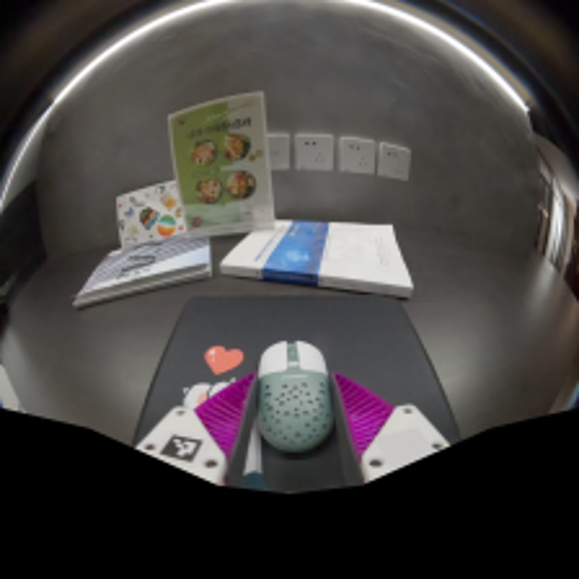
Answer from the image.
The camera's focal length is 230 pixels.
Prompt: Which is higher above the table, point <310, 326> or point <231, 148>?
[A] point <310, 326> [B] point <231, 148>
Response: B

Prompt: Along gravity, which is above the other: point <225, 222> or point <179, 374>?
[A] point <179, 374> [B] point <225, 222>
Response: B

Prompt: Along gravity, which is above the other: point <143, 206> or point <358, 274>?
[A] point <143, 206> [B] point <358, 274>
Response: A

